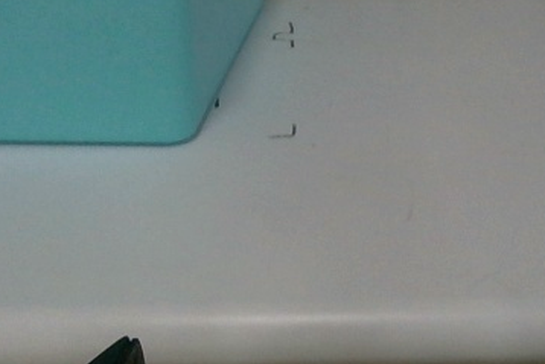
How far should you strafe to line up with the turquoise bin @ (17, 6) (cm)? 14.8 centimeters to the left
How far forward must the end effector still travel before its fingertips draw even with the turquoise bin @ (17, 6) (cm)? About 20.9 centimeters
